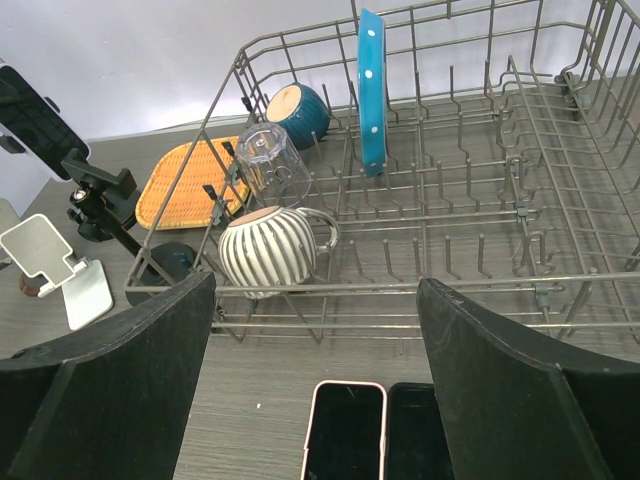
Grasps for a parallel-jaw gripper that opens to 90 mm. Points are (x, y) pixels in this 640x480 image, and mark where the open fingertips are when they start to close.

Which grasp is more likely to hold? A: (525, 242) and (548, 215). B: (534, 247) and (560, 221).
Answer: A

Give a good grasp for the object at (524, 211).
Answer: [[505, 225], [553, 223]]

